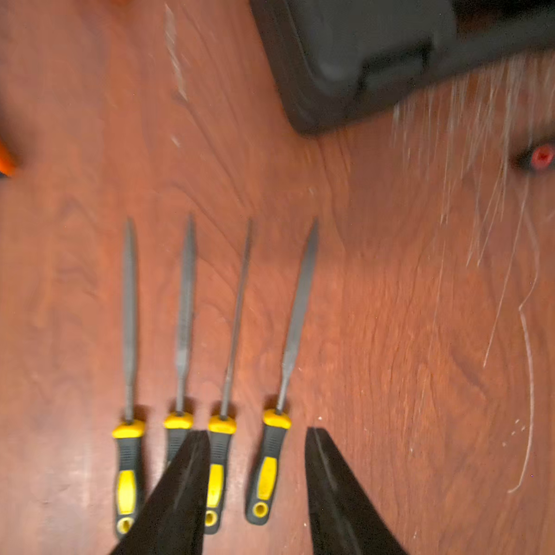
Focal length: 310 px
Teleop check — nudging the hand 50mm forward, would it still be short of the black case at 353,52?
yes
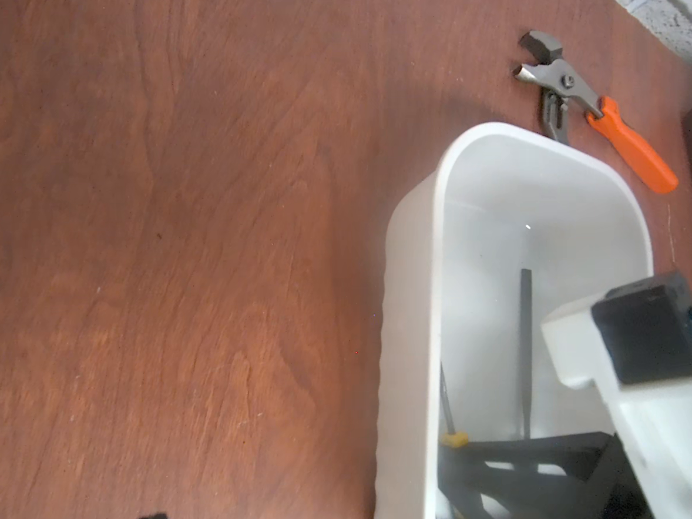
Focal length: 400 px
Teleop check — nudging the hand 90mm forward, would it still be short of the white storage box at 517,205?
yes
